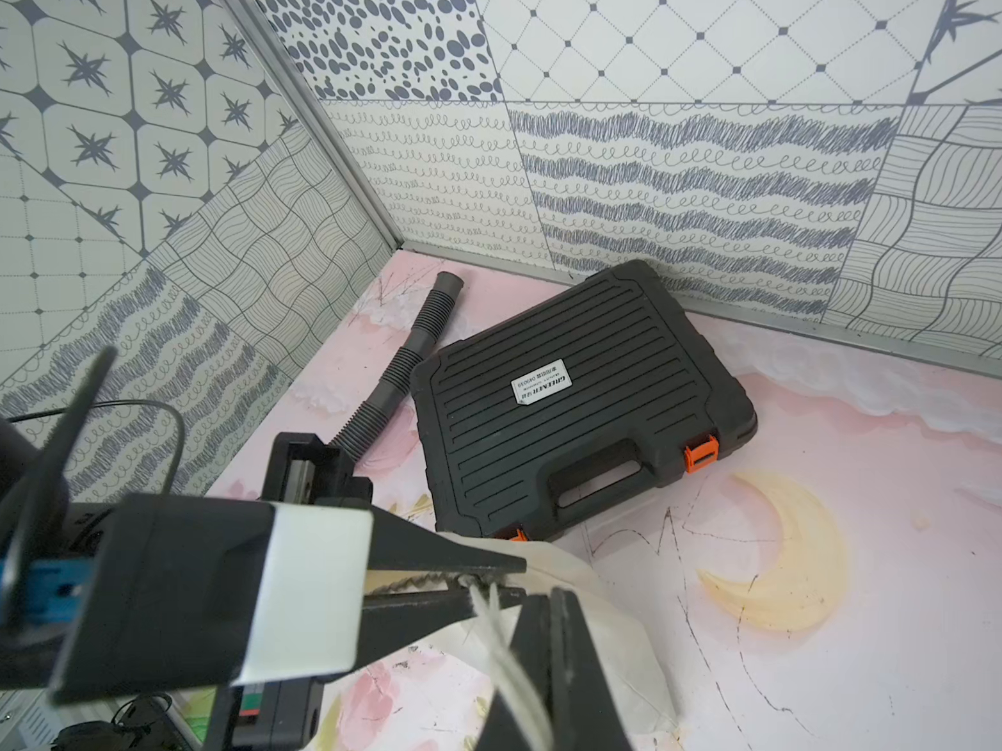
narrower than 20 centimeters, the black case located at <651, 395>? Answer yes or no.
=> No.
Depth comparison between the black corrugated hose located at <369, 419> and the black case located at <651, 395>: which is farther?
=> black corrugated hose
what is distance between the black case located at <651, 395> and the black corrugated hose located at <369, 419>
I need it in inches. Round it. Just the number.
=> 16
